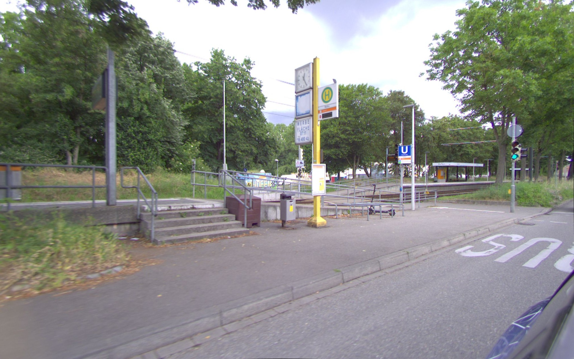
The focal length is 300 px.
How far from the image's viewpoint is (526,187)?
17407 mm

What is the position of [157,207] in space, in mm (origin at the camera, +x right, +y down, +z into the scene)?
(-3093, 742, 7324)

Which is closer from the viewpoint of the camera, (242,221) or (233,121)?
(242,221)

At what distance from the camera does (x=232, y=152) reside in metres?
25.7

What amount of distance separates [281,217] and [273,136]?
20799mm

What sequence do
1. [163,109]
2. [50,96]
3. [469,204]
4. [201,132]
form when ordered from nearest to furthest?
1. [50,96]
2. [469,204]
3. [163,109]
4. [201,132]

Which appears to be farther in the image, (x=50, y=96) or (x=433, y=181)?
(x=433, y=181)

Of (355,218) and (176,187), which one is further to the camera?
(176,187)

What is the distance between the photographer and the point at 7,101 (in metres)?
14.8

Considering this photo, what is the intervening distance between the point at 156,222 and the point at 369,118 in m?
28.7

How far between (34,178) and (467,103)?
2408 cm

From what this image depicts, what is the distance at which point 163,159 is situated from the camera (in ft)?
69.9

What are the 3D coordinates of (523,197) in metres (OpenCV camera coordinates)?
(13.74, 1.18, 16.94)

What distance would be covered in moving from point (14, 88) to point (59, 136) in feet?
13.8

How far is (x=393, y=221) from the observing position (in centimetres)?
981

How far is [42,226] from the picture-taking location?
15.7 ft

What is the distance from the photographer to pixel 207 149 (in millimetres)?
26528

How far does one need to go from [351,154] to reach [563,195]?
18.8m

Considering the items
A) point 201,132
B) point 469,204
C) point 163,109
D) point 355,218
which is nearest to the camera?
point 355,218

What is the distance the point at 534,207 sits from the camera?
51.3ft

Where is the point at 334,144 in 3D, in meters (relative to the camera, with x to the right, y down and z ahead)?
(5.87, -3.37, 33.56)

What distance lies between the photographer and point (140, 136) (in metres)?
18.5

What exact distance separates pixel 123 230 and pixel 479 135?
6821cm
